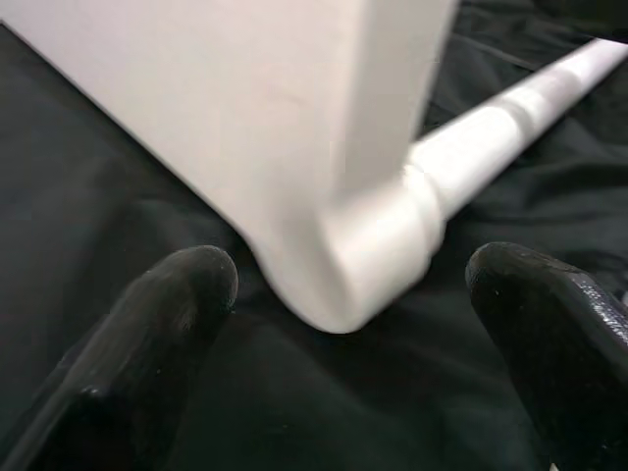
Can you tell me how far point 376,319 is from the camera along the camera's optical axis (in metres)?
0.150

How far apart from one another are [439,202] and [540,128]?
13.6cm

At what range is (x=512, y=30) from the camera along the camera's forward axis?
358 mm

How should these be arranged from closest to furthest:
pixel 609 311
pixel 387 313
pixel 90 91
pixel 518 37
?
pixel 609 311 < pixel 387 313 < pixel 90 91 < pixel 518 37

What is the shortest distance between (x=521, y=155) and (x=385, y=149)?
15.1 cm

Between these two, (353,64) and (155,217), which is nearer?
(353,64)

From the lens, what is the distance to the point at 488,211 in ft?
0.656

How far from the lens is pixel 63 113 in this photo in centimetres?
21.2

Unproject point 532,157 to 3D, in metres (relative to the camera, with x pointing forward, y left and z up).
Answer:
(0.234, -0.127, 0.046)

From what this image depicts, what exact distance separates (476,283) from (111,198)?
154 mm

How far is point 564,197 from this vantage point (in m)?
0.208

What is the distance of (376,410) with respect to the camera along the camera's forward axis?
126 millimetres

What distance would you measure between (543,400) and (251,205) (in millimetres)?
106

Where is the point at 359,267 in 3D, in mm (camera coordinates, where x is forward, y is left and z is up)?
(131, -14, -11)

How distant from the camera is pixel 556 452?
0.067 meters

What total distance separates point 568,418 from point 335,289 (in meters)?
0.079

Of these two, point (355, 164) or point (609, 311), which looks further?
point (355, 164)

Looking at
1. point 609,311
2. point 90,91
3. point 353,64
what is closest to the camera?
point 609,311

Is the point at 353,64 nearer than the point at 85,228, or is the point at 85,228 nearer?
the point at 353,64

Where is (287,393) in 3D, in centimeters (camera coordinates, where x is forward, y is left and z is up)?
(12.5, 1.0, -5.0)

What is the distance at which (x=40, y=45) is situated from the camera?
9.44 inches

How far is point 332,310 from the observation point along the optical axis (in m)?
0.144

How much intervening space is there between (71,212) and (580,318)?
180 millimetres
